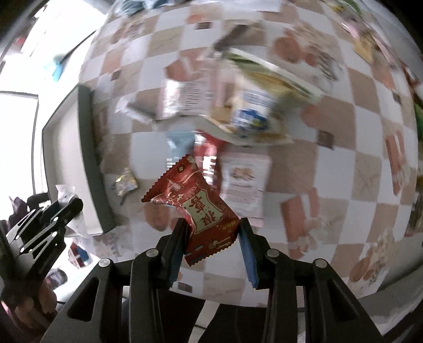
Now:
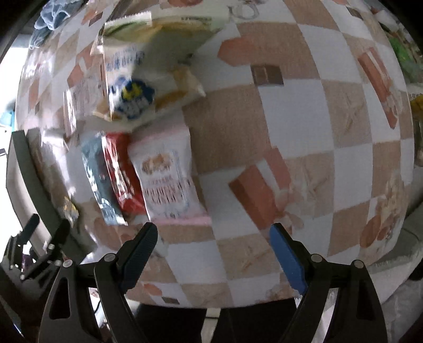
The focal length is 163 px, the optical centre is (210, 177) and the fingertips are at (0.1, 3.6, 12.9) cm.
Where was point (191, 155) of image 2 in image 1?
[268, 177]
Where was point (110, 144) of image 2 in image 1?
[208, 145]
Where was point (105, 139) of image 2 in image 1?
[203, 139]
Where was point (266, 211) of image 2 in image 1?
[296, 229]
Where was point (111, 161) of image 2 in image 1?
[203, 158]
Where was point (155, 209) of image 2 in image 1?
[226, 205]
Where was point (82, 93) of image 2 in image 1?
[191, 92]
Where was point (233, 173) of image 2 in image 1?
[285, 197]
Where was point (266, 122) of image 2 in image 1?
[315, 170]
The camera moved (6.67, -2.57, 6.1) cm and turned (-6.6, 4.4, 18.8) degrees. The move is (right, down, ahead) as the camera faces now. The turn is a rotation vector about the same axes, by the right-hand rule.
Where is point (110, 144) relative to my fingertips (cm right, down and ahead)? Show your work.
Same point in image 1: (208, 145)
Lens distortion: too large to triangulate
Depth by eye: about 14.2 cm
Right of the camera: about -10.3 cm
Down from the camera: about -3.4 cm
Offset = (right, down, depth) - fingertips = (-10.3, -3.4, 14.2) - (0.1, 3.6, 12.9) = (-10.4, -7.0, 1.3) cm
Would closing now pinch that exact spot? no
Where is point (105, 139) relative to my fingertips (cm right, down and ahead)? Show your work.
Same point in image 1: (203, 139)
Lens distortion: too large to triangulate
Depth by eye: about 14.3 cm
Right of the camera: about -11.2 cm
Down from the camera: about -4.1 cm
Offset = (right, down, depth) - fingertips = (-11.2, -4.1, 14.3) - (0.1, 3.6, 12.9) = (-11.3, -7.7, 1.4) cm
Would closing now pinch that exact spot? no
